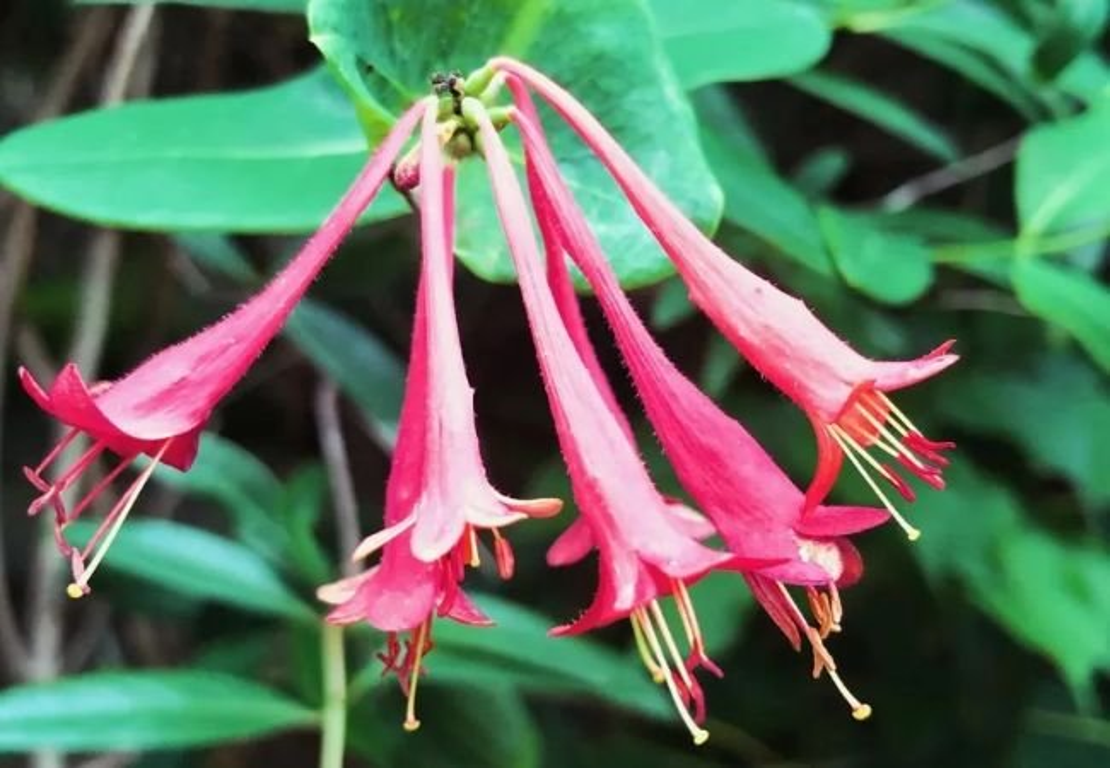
Question: how long is the honeysuckle flower cluster located at column 581, row 413 actually, not in the image
(Unit: millimetres)
Answer: 68 millimetres

Question: From the hairy flower tube located at column 607, row 473, how far is the honeysuckle flower cluster located at column 581, row 413? (Unit: millimetres)
Answer: 5 millimetres

Question: Which is closest to the camera between the honeysuckle flower cluster located at column 581, row 413 and the green leaf located at column 198, row 565?
Answer: the honeysuckle flower cluster

Question: real length of the pink flower tube located at column 709, row 437? (Unit: millimetres)
Answer: 53 millimetres

